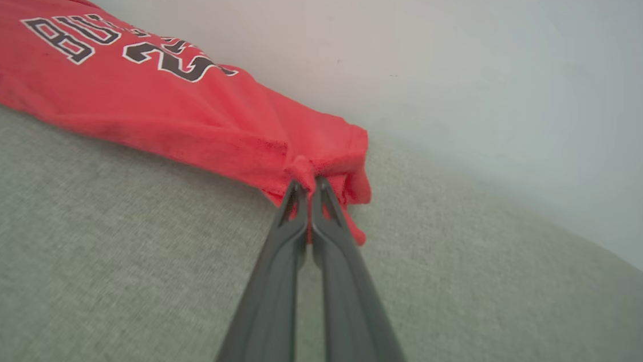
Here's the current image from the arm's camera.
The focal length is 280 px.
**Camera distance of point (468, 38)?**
About 11.8 inches from the camera.

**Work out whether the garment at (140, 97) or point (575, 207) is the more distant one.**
The more distant is point (575, 207).

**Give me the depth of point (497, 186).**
It's roughly 16.7 inches from the lens.

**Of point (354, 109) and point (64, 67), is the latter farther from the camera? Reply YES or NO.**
NO

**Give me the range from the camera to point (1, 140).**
Around 5.4 inches.

